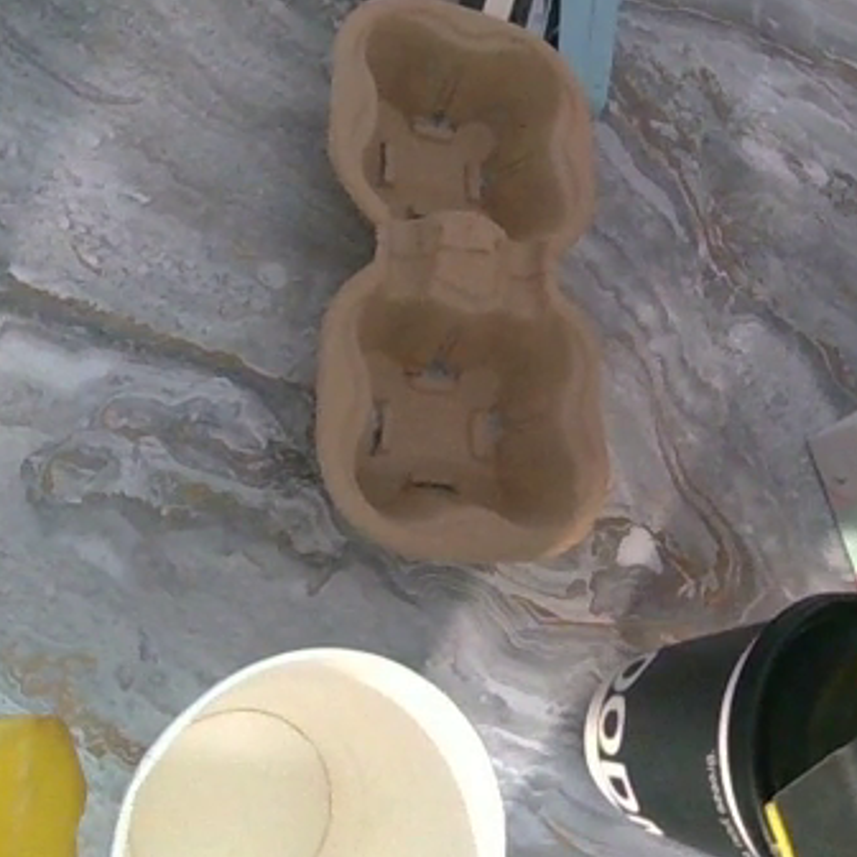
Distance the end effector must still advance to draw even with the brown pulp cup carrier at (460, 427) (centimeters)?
Approximately 27.0 cm.
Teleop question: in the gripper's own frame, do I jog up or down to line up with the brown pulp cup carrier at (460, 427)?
It's down in the gripper's frame.
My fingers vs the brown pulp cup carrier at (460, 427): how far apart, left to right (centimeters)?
4.3 cm left or so.
